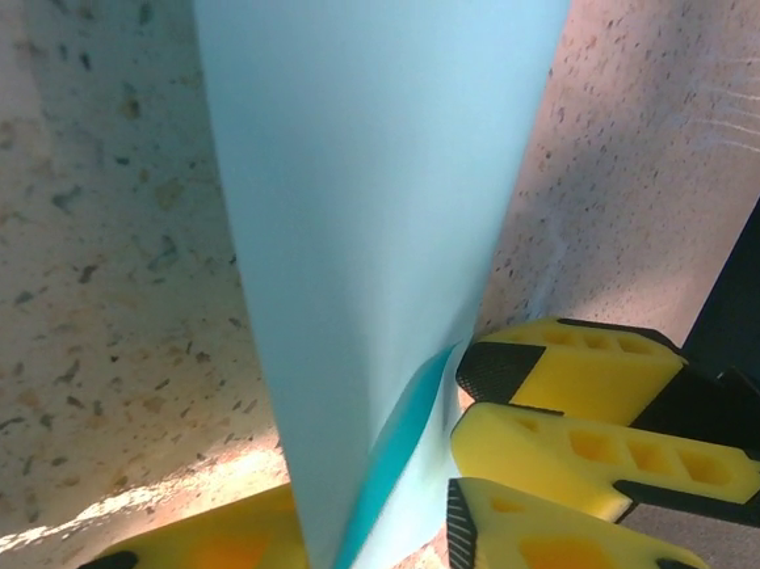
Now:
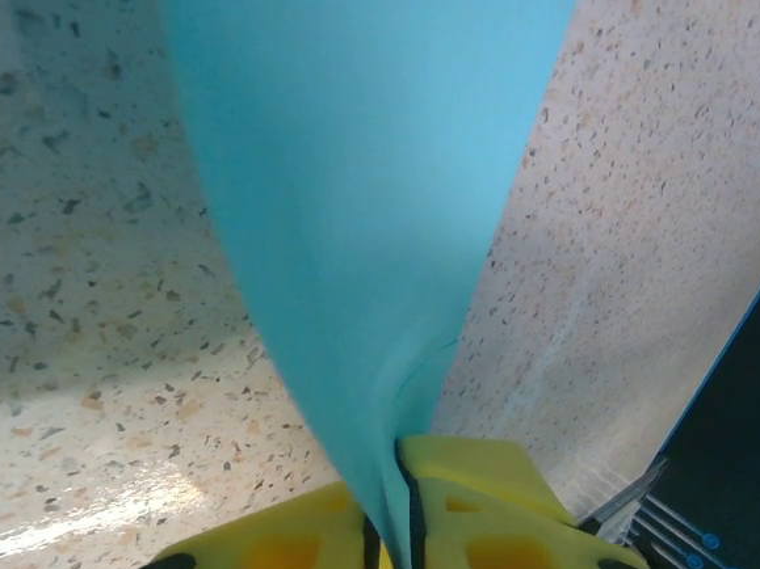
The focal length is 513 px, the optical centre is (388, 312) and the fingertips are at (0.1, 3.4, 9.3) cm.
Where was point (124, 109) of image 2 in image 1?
[144, 152]
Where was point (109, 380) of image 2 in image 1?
[136, 462]
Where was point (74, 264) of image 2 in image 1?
[93, 339]
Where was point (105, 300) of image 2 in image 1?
[130, 375]
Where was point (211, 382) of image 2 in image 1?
[245, 442]
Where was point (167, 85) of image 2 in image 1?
[192, 120]
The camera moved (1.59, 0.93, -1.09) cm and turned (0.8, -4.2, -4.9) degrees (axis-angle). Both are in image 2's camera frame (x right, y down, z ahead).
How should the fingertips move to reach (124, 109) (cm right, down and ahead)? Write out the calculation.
Match in image 1: (144, 152)
Lens distortion: small
Without the rotation = (144, 152) rotated by (-0.8, 4.2, 4.9) degrees = (203, 147)
Shift in x = 203 - 124 = 79 px
Pixels from centre = 203 - 388 = -185 px
Depth = (focal length · move right - pixels from centre · move ahead) / shift = (513 · 1.59 - (-185) · (-1.09)) / 79 = (815.67 - 201.65) / 79 = 614.02 / 79 = 7.8 cm
Right of the camera = (x - centre x) · depth / focal length = (124 - 388) · 7.8 / 513 = -4.0 cm
Down from the camera = (y - centre y) · depth / focal length = (109 - 312) · 7.8 / 513 = -3.1 cm
From the fingertips = (right, down, depth) - fingertips = (-4.0, -3.1, 7.8) - (0.1, 3.4, 9.3) = (-4.1, -6.5, -1.5) cm
Would closing now pinch that exact spot? no
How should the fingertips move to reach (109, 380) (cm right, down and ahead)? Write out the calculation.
Match in image 1: (136, 462)
Lens distortion: small
Without the rotation = (136, 462) rotated by (-0.8, 4.2, 4.9) degrees = (169, 445)
Shift in y = 445 - 380 = 65 px
Pixels from centre = 445 - 312 = 133 px
Depth = (focal length · move down - pixels from centre · move ahead) / shift = (513 · 0.93 - 133 · (-1.09)) / 65 = (477.09 - (-144.97)) / 65 = 622.06 / 65 = 9.6 cm
Right of the camera = (x - centre x) · depth / focal length = (109 - 388) · 9.6 / 513 = -5.2 cm
Down from the camera = (y - centre y) · depth / focal length = (380 - 312) · 9.6 / 513 = 1.3 cm
From the fingertips = (right, down, depth) - fingertips = (-5.2, 1.3, 9.6) - (0.1, 3.4, 9.3) = (-5.3, -2.1, 0.3) cm
Would closing now pinch that exact spot? no
